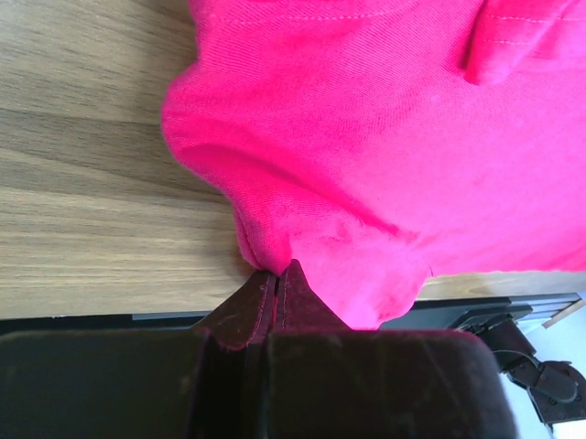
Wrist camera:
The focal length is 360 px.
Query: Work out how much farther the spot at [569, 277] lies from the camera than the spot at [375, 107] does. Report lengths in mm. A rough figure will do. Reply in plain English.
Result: Close to 370 millimetres.
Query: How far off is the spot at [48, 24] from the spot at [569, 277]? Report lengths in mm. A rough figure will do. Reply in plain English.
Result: roughly 638 millimetres
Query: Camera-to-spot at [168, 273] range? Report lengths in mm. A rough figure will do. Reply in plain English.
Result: 180 millimetres, roughly.
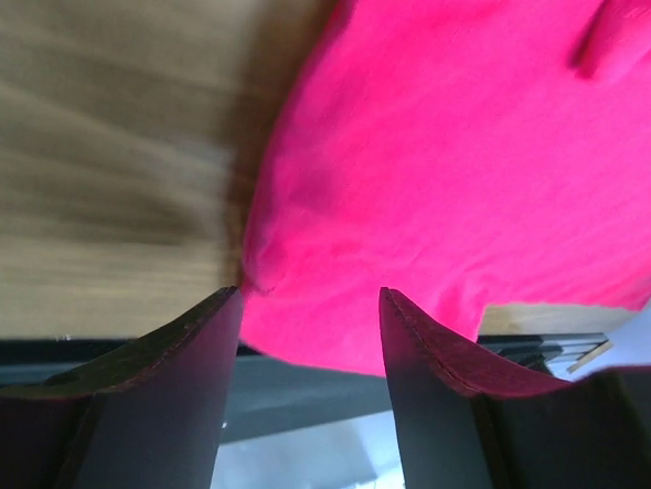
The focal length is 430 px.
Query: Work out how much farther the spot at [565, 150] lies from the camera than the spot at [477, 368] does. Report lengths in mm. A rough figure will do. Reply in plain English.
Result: Close to 119 millimetres.
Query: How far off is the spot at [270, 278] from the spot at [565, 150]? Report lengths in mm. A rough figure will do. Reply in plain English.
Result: roughly 147 millimetres
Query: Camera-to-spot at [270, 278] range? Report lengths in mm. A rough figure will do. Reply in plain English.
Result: 172 millimetres, roughly.
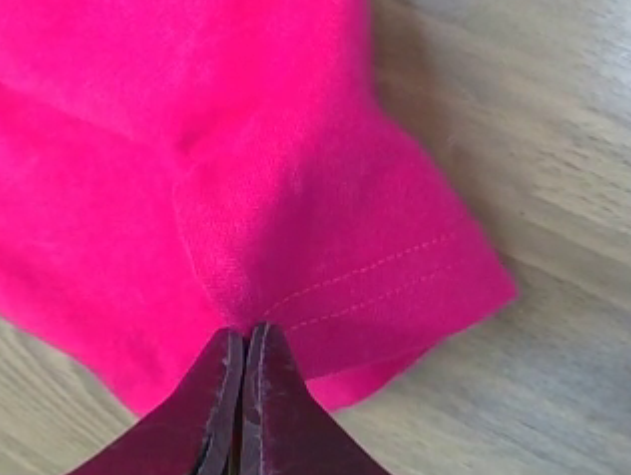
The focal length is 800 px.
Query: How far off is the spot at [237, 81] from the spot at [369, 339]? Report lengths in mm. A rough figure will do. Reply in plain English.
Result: roughly 68 millimetres
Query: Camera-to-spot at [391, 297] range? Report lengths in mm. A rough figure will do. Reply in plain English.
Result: 188 millimetres, roughly.
